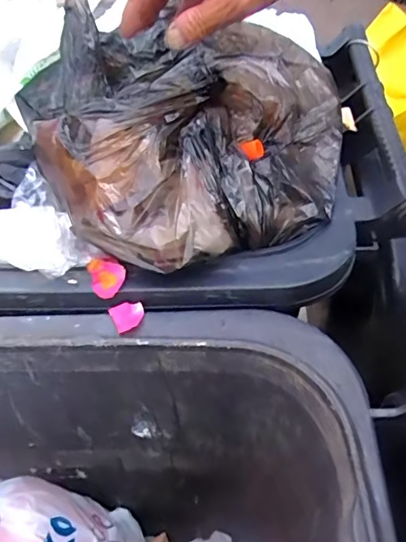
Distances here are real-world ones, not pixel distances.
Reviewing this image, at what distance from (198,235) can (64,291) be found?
13.8 centimetres

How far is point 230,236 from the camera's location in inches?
18.04

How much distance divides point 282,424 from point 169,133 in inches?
11.44

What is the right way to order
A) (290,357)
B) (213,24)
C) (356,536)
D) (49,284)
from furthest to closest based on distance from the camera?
(49,284)
(290,357)
(213,24)
(356,536)

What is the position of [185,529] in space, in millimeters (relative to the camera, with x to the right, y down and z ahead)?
(-26, 394, 791)

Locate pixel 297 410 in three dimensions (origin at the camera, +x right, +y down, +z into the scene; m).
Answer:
(0.084, 0.124, 0.458)

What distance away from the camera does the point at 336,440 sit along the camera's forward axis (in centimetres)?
40.0

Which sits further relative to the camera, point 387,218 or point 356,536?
point 387,218

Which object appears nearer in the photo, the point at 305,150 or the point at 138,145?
the point at 138,145

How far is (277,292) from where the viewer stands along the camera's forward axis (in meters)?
0.469

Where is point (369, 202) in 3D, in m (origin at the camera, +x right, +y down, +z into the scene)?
(0.169, -0.069, 0.515)

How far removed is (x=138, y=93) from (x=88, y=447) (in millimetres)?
419

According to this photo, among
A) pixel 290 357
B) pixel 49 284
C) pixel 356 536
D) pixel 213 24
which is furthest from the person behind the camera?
pixel 49 284

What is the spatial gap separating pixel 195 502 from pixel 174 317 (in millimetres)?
373

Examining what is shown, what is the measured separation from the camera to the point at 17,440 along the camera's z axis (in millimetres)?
612

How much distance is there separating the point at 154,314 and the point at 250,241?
112 millimetres

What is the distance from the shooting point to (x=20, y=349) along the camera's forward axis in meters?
0.458

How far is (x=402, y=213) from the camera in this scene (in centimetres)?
49.8

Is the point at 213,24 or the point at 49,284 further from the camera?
the point at 49,284

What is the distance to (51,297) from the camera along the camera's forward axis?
0.478 m

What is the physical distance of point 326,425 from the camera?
41.2 cm

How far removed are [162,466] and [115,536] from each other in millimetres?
120

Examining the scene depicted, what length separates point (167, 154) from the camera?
0.464m
